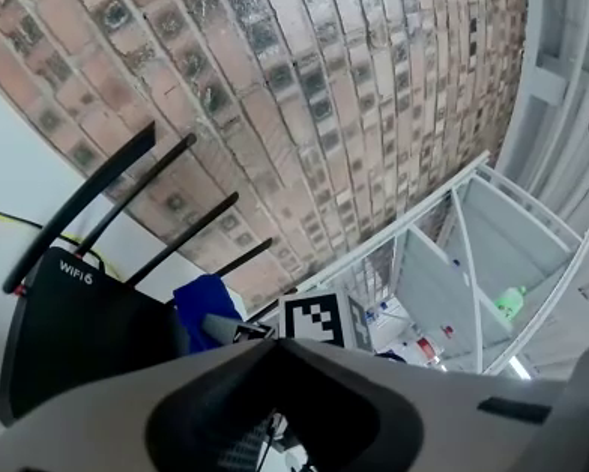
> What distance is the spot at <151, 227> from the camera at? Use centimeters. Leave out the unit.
45.1
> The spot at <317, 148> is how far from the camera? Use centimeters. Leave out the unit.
52.0
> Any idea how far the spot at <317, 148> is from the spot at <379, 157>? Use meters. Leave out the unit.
0.239
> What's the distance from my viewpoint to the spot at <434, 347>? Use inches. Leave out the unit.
32.3
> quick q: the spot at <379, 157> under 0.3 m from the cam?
no
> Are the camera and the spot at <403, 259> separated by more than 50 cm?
yes
